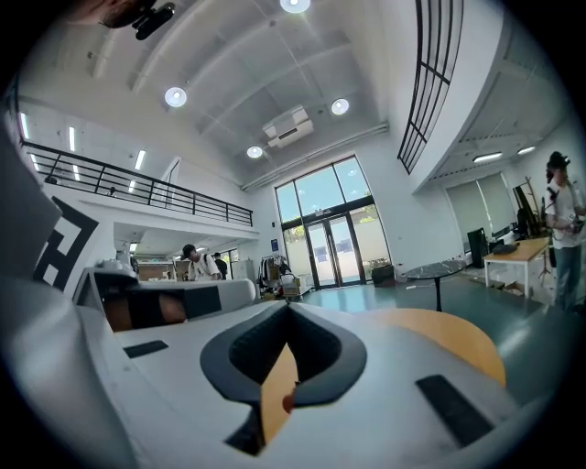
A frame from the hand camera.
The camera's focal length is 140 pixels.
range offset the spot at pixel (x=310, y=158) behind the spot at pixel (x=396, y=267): 1.29 meters.
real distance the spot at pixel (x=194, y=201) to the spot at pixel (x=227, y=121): 2.65 meters.
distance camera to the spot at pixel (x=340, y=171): 4.26 meters.
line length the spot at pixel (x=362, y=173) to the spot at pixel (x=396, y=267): 2.96 meters.
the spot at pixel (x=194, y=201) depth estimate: 3.43 meters.
